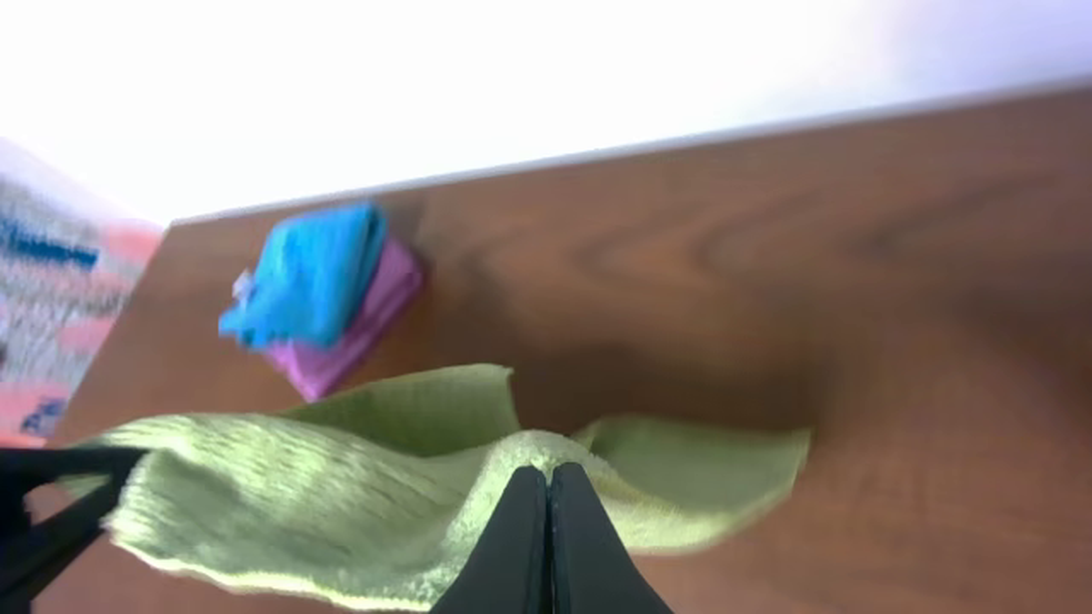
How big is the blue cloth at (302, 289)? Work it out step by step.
Actual span: about 14.7 cm
Endpoints: (271, 343), (351, 206)
Span in the image = sqrt((351 - 271)^2 + (343 - 206)^2) = 159 px
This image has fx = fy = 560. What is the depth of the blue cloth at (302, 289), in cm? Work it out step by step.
Depth = focal length * actual span / span in the image = 560 * 14.7 / 159 = 51.8 cm
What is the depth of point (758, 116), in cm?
41.0
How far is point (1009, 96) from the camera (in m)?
0.345
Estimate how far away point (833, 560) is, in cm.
27.9
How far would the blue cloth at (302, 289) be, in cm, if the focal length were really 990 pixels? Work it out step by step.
Depth = focal length * actual span / span in the image = 990 * 14.7 / 159 = 91.5 cm
